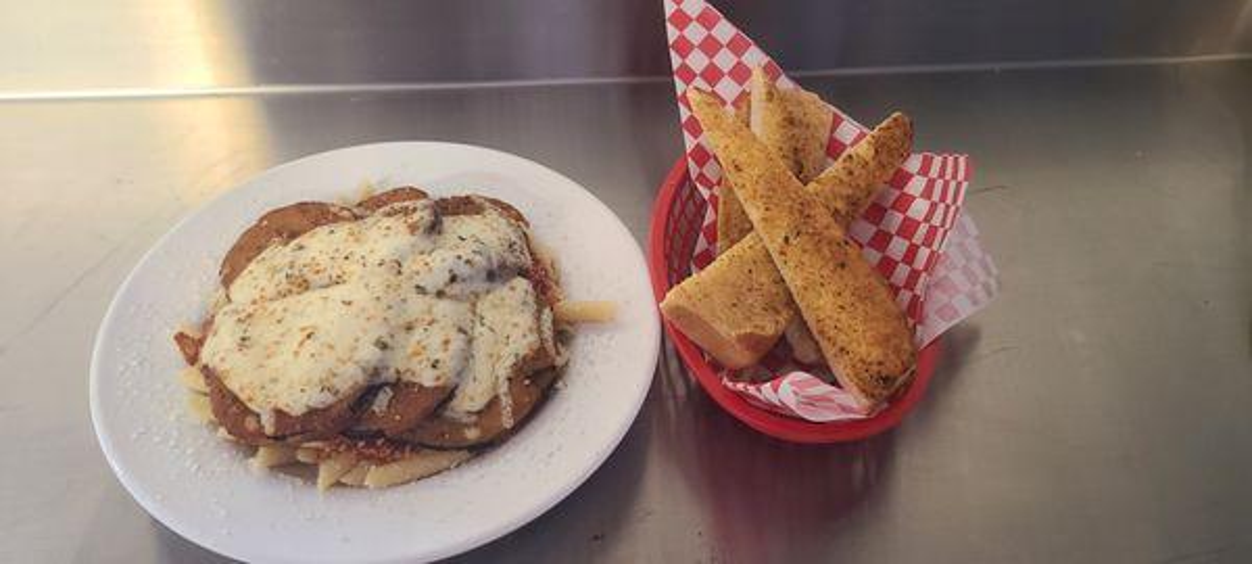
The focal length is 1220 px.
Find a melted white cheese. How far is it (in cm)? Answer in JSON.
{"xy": [378, 312], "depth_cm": 56.2}
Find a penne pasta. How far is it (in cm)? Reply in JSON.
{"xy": [414, 468], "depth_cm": 54.9}
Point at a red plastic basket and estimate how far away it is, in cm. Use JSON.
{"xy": [677, 268], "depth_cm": 64.6}
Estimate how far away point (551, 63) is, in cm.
80.6
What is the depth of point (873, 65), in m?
0.824
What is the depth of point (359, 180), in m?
0.663
